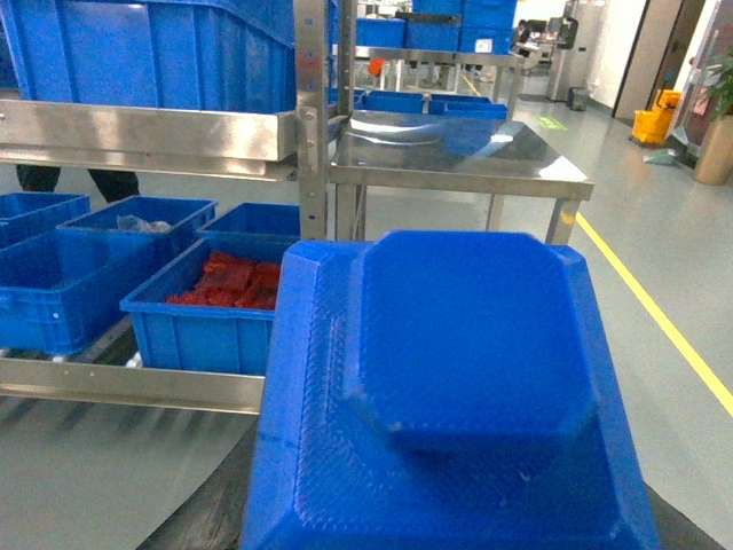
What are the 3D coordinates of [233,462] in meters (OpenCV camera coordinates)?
(-0.024, 0.029, 0.076)

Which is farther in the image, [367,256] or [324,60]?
[324,60]

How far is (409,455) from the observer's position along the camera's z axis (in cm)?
6.3

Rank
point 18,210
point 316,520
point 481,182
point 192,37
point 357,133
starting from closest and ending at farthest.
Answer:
point 316,520, point 192,37, point 481,182, point 357,133, point 18,210

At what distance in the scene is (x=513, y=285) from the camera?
0.213ft

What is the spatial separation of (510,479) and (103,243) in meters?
1.560

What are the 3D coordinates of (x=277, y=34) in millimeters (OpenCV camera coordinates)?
(-214, -537, 980)

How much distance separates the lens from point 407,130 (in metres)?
1.299

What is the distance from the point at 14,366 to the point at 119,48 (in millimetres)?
746

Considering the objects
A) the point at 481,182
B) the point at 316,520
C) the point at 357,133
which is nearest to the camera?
the point at 316,520

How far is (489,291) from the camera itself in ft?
0.211

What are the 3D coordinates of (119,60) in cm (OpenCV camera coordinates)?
(-39.1, -34.3, 69.5)

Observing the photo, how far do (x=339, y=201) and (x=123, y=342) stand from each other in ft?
2.107

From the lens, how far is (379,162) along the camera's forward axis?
1.011 metres

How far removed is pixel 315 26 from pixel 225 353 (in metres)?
0.677

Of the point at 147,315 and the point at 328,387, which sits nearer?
the point at 328,387

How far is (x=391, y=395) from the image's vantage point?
0.058 m

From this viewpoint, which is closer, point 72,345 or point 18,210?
point 72,345

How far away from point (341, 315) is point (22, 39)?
896 mm

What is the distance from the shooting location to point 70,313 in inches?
40.78

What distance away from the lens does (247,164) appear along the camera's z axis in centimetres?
76.5

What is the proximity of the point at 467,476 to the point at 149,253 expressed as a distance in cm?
147.2

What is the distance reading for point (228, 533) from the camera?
6.7cm
